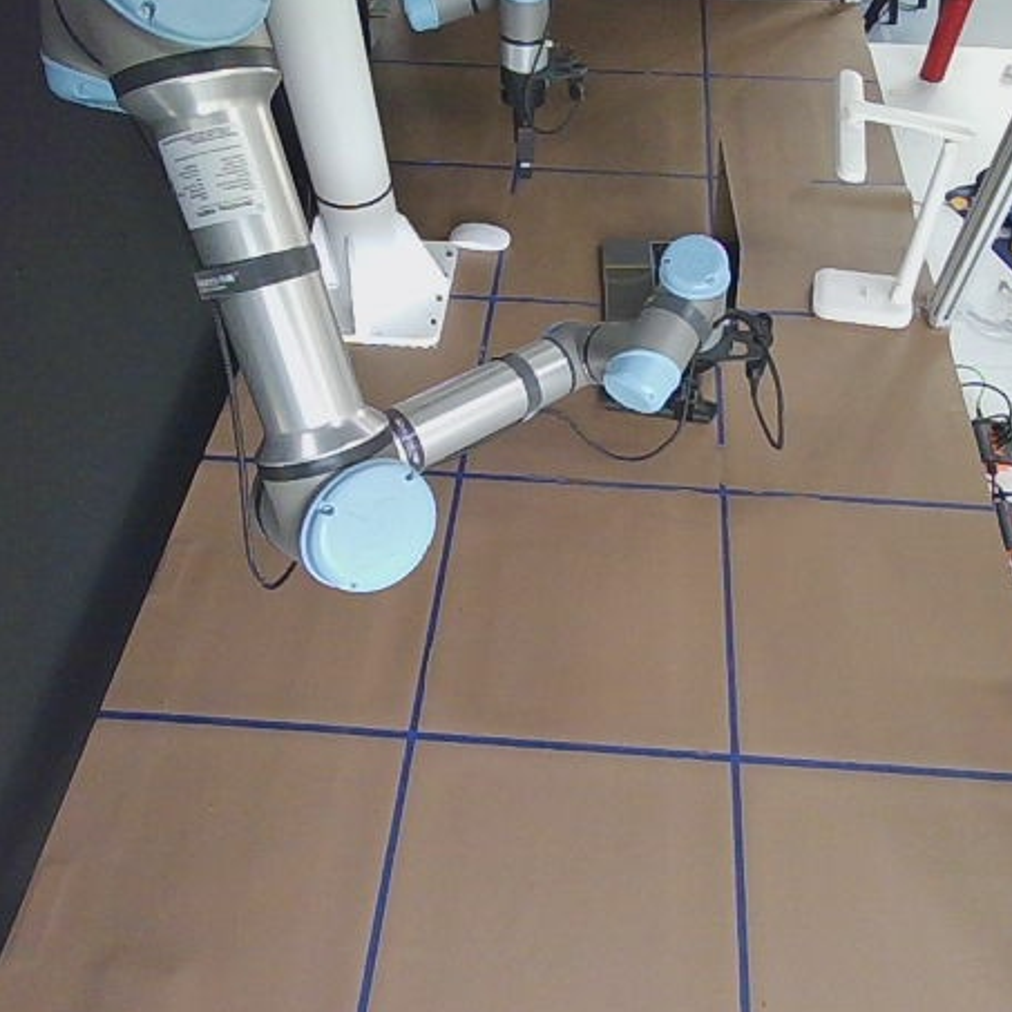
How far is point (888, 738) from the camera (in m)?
1.025
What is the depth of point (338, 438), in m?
0.661
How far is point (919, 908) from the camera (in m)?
0.912
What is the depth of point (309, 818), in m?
0.967
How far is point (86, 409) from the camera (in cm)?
110.8
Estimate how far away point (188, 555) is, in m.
1.172
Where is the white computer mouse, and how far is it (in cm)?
(474, 235), 155.3 cm
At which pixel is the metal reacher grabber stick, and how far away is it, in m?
(1010, 309), 1.622 m
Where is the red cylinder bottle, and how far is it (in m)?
(952, 18), 2.012 m
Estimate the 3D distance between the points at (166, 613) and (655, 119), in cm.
142.6
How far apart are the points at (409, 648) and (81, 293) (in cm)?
62.7
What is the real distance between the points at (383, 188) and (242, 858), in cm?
95.8
